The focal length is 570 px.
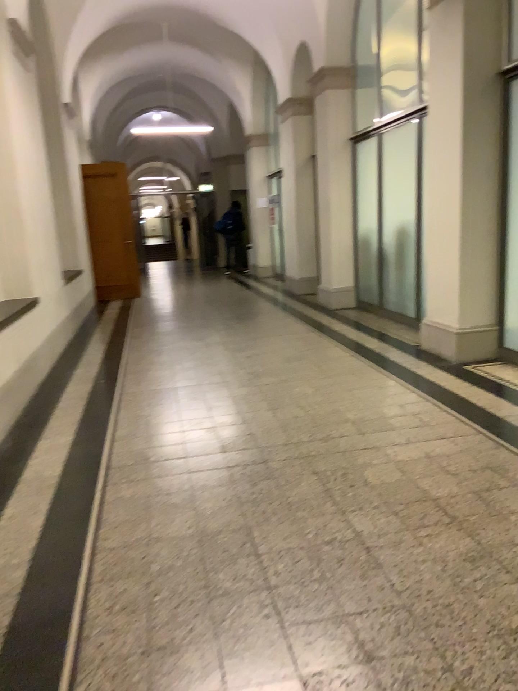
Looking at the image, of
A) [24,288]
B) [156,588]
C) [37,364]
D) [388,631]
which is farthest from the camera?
[24,288]

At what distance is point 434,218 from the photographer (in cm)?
488

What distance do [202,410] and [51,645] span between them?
84.2 inches

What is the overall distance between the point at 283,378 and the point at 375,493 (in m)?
1.97

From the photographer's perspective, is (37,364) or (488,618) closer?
(488,618)

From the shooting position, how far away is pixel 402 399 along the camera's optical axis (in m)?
3.78

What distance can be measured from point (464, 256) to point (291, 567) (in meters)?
3.24

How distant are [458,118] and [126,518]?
3708 millimetres

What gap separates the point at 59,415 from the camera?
3.84 metres

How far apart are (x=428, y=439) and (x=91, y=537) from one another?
1.80 m

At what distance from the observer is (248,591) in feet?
6.31

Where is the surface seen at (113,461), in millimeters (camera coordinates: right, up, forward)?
(-771, -659, 3053)

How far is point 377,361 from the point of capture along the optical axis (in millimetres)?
4719

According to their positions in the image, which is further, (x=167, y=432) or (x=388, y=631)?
(x=167, y=432)

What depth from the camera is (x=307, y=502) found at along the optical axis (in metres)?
2.51

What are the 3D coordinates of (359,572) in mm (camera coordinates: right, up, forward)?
(351, -815, 1992)

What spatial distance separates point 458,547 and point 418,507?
1.03 feet

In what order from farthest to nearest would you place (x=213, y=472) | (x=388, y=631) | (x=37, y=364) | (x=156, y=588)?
(x=37, y=364) > (x=213, y=472) > (x=156, y=588) > (x=388, y=631)

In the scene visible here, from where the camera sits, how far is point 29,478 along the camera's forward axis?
2926 mm

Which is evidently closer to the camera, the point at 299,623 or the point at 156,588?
the point at 299,623

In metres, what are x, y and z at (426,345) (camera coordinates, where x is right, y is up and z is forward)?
(1.47, -0.07, 4.98)

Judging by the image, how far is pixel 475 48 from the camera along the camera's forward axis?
166 inches

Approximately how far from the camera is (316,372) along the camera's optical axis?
4543 millimetres
